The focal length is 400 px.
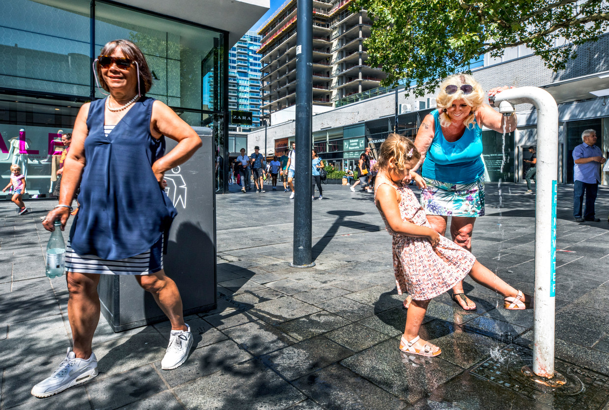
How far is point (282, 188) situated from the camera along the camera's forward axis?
20.4 meters

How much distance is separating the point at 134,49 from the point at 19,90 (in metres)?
12.7

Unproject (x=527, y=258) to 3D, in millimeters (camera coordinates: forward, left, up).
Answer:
(5055, -2798, -672)

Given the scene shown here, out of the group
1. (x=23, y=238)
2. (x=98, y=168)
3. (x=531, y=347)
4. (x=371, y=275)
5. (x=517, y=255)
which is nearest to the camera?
(x=98, y=168)

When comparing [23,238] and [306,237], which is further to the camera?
[23,238]

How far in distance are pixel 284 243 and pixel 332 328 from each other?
3447mm

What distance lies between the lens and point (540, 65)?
24172 millimetres

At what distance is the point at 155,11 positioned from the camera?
13.2 metres

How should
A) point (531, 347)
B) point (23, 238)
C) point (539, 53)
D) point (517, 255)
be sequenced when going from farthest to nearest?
point (539, 53) > point (23, 238) > point (517, 255) > point (531, 347)

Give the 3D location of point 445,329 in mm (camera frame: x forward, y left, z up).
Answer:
(2848, -999, -883)

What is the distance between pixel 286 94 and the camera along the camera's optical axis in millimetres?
79938

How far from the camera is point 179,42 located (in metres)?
14.5

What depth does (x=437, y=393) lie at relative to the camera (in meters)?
2.04

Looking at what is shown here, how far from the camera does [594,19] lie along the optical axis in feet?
32.6

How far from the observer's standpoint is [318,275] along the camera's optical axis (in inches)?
172

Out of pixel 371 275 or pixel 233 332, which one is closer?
pixel 233 332

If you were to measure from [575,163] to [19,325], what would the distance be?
9.61m

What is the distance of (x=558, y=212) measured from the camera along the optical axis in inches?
387

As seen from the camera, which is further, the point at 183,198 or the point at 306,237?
the point at 306,237

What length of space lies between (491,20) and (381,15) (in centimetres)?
282

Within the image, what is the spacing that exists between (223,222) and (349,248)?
338cm

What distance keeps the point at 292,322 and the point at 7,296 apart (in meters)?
2.61

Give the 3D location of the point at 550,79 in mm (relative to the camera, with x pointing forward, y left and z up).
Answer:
(23422, -14335, 7289)
